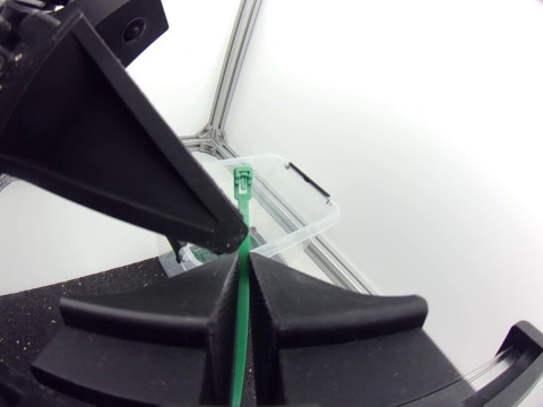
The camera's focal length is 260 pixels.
Between the point at (408, 105) and the point at (173, 52), the more distant from the lens is the point at (173, 52).
The distance from the camera to the point at (52, 300) is 0.282 metres.
A straight line from the point at (173, 52) to the point at (378, 271) would be 0.735 metres long.
Relative to the camera, the point at (170, 115) sits at a depth of 0.688 metres.
The distance from the point at (52, 300) to the point at (441, 78) is 0.756 metres.
